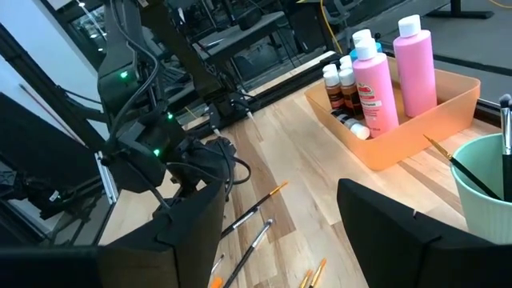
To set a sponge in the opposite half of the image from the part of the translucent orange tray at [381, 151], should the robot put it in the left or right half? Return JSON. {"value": "left"}
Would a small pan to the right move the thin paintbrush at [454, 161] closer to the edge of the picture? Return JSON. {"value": "no"}
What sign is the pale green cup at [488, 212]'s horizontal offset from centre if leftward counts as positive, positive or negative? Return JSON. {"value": "negative"}
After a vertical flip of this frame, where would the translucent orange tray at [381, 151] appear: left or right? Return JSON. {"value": "right"}
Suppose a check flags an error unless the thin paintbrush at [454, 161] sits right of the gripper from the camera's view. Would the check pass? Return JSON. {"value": "yes"}
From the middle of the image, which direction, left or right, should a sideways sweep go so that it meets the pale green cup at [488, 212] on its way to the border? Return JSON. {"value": "right"}
